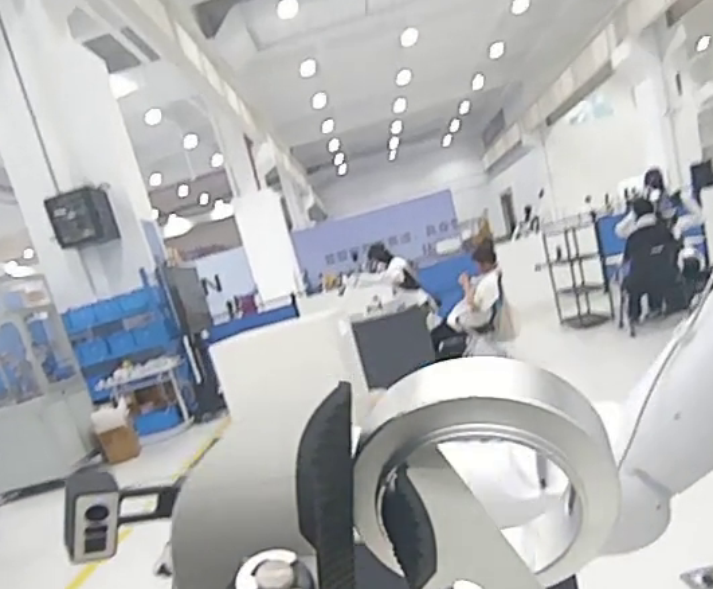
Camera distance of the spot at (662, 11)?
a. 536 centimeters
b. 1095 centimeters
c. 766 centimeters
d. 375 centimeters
c

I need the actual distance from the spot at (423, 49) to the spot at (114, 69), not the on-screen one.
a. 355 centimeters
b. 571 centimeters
a

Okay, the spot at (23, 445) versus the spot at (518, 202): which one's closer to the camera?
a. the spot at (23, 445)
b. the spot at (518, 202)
a

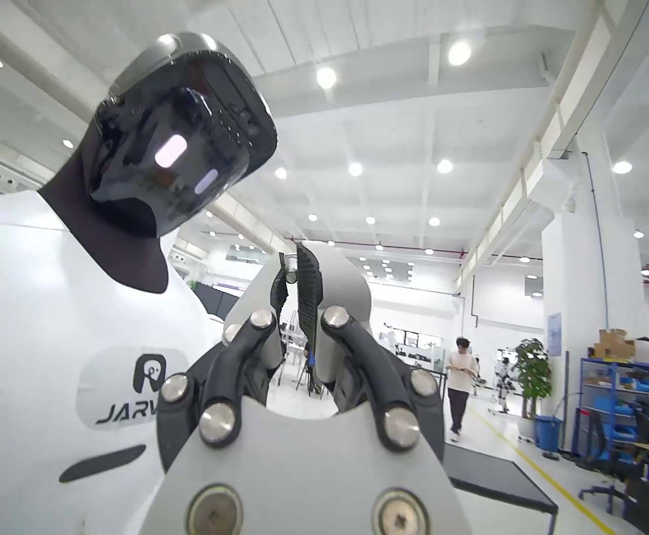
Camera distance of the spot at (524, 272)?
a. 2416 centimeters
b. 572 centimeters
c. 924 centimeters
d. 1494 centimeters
b

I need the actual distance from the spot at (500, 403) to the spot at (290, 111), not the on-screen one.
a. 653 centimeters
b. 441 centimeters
a

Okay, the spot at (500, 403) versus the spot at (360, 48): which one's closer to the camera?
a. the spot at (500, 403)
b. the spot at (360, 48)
b

